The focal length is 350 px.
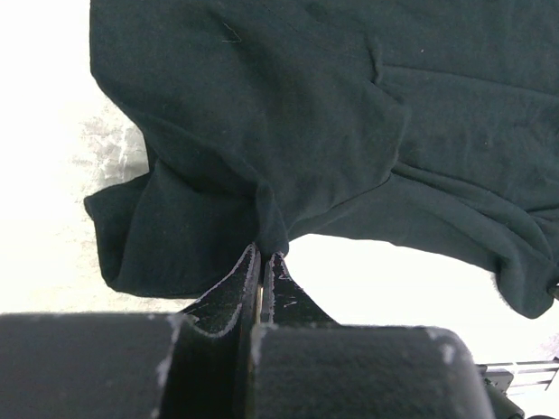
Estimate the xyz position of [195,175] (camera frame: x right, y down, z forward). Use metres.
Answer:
(-0.050, -0.020, 0.213)

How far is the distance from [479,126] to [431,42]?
102 millimetres

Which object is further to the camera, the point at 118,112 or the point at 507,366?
the point at 507,366

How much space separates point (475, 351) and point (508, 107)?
0.356m

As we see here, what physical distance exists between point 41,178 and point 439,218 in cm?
33.1

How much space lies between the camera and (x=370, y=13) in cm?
25.1

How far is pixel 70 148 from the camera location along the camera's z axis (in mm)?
203

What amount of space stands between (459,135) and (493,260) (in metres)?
0.196

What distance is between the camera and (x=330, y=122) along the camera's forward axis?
0.244m

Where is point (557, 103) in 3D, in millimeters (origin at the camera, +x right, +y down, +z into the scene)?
(296, -113, 372)

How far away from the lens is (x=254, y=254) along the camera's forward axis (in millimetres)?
132

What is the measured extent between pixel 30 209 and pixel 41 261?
1.36 inches

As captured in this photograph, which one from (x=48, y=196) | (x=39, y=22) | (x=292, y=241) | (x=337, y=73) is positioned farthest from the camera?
(x=292, y=241)

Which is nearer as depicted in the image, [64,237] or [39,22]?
[39,22]

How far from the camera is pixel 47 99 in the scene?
0.190 meters

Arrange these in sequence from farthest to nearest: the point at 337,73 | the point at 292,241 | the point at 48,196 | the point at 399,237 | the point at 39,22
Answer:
the point at 399,237
the point at 292,241
the point at 337,73
the point at 48,196
the point at 39,22

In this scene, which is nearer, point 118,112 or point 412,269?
point 118,112

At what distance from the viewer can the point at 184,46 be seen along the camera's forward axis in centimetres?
20.4

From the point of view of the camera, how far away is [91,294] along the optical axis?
0.778ft

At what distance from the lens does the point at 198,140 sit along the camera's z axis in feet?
0.676

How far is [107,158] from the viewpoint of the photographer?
21.2cm

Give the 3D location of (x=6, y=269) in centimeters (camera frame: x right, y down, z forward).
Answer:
(-16.3, 3.6, 20.9)

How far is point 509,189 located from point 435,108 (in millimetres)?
163
